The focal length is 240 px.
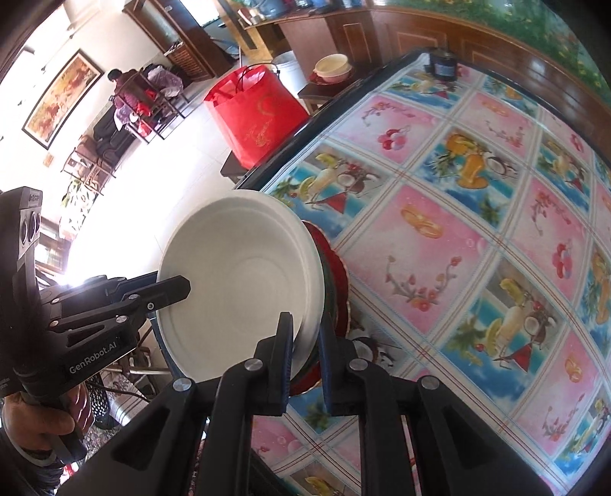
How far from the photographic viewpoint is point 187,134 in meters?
2.012

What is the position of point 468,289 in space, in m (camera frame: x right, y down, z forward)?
(0.165, 0.032, 0.192)

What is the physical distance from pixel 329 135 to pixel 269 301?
272 millimetres

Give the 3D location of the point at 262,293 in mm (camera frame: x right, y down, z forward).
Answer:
(-30, 26, 168)

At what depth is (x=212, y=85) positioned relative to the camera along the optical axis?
2.423 metres

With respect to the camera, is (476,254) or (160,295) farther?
(476,254)

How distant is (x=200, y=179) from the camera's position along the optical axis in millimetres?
1587

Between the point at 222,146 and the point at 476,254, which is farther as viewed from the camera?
the point at 222,146

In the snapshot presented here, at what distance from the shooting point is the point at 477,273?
0.631 feet

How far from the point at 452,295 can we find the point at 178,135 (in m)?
2.835

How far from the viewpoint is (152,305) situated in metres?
0.132

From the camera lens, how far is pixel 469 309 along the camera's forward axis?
0.609ft

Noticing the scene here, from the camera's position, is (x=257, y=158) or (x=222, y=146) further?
(x=222, y=146)

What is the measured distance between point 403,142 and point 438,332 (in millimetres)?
241

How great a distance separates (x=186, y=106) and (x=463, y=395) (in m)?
3.653

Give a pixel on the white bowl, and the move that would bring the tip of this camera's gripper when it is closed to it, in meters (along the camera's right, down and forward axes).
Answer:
(244, 282), offset (-0.045, -0.018, 0.044)

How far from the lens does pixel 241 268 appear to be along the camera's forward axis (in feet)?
0.569

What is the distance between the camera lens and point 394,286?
22.2cm
